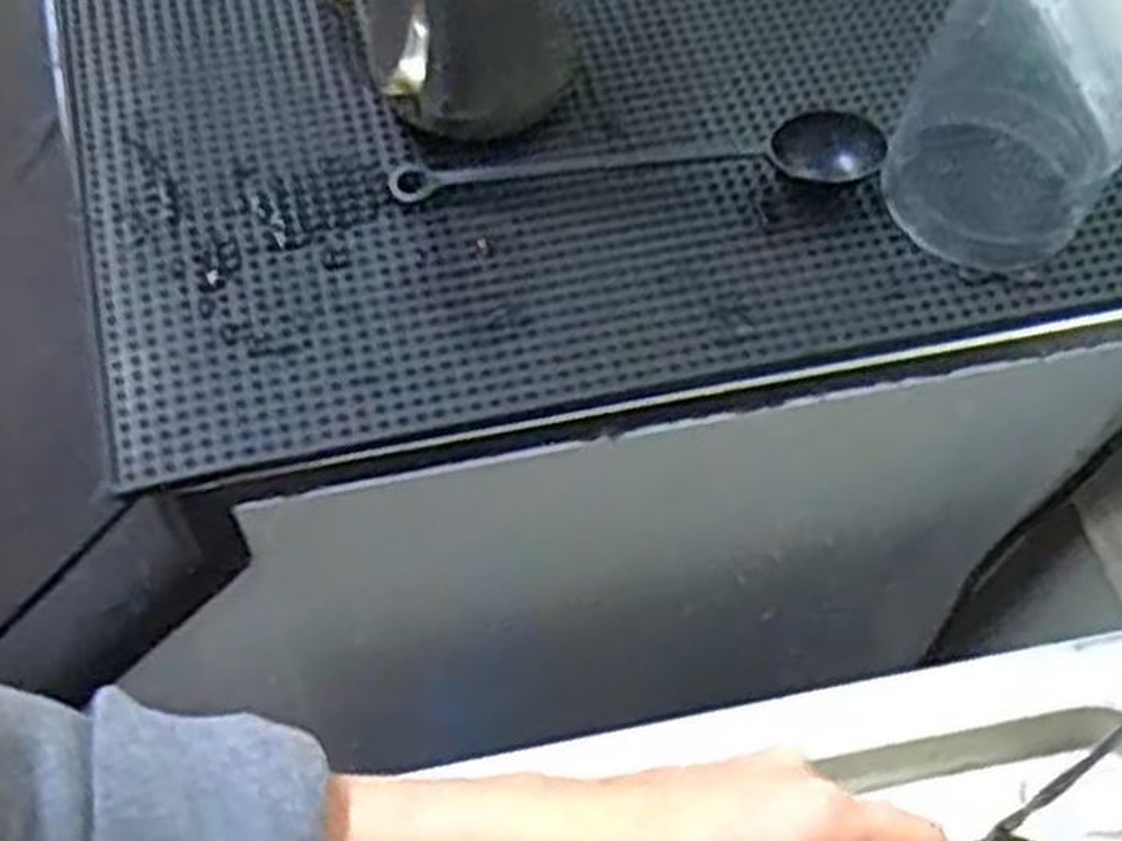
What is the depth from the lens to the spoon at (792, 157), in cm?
52.2
